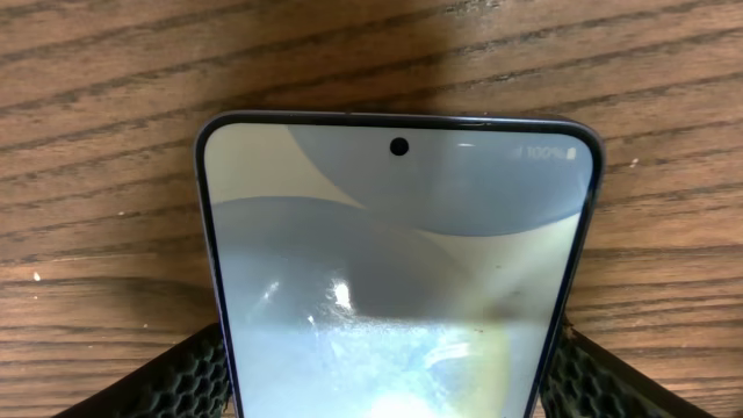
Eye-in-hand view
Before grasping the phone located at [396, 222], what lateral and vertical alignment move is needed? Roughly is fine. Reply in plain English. In the plane normal to the approach direction, the tool must move to align with the phone by 6 millimetres to the right and 36 millimetres up.
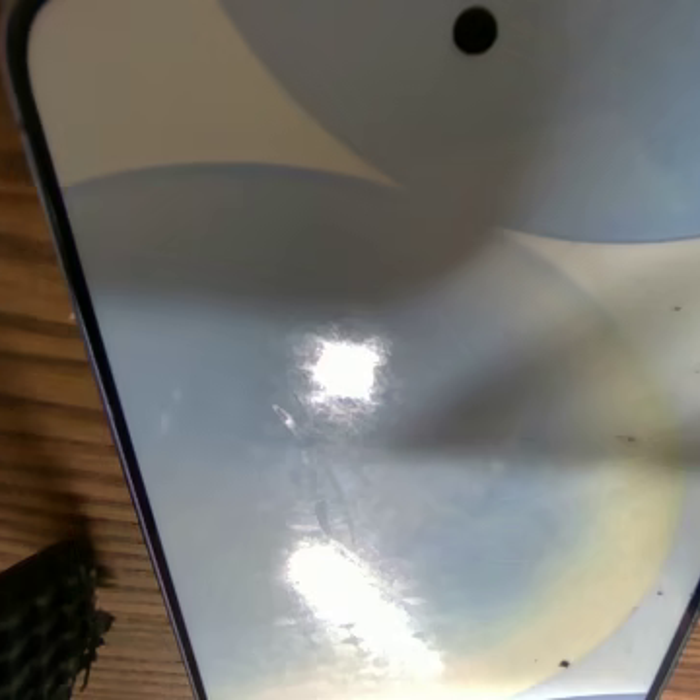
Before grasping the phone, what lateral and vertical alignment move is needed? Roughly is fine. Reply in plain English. In the plane normal to the approach direction, the tool must move to align with the phone by 9 millimetres to the right and 55 millimetres up.
